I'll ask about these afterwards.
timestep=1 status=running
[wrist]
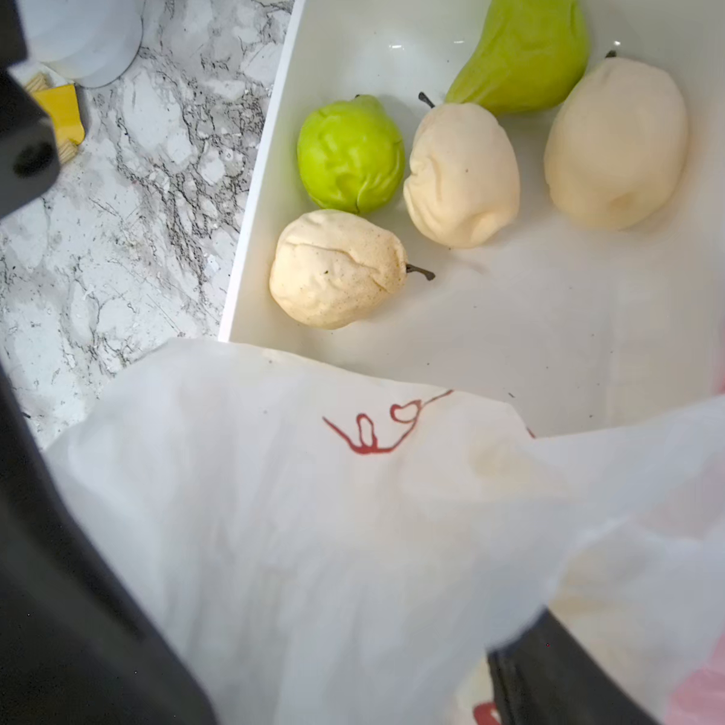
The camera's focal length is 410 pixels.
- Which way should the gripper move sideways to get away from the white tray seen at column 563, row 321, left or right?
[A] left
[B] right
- [A]
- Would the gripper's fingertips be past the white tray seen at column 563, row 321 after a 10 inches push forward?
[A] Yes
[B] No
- [A]
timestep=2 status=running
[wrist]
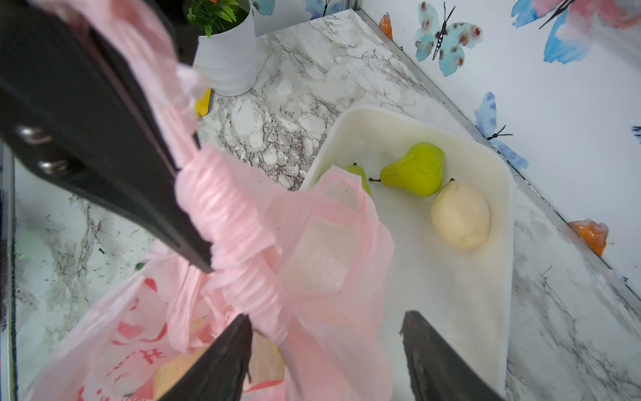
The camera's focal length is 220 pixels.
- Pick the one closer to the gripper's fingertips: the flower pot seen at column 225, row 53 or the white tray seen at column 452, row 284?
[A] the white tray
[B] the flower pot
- [A]
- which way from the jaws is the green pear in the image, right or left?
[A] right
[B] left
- [A]
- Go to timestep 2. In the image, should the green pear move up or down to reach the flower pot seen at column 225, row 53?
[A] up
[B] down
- [A]
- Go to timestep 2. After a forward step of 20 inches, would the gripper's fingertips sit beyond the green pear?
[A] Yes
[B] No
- [A]
